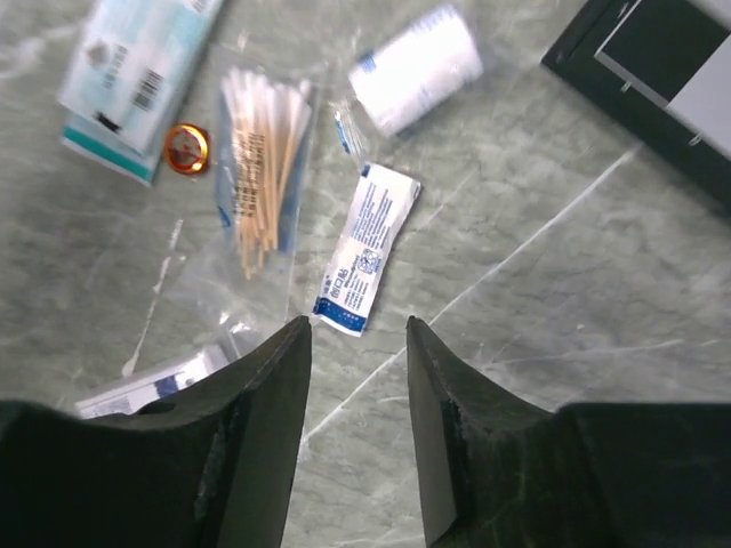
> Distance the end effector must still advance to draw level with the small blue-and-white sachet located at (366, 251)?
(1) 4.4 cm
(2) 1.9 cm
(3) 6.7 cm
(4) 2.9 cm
3
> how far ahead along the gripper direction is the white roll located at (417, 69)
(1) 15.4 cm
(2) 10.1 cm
2
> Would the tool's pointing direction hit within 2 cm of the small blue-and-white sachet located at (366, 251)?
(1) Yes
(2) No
2
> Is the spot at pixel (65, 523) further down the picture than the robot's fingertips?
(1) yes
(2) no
1
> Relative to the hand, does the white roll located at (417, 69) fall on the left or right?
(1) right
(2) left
1
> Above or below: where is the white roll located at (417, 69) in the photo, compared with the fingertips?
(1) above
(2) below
1
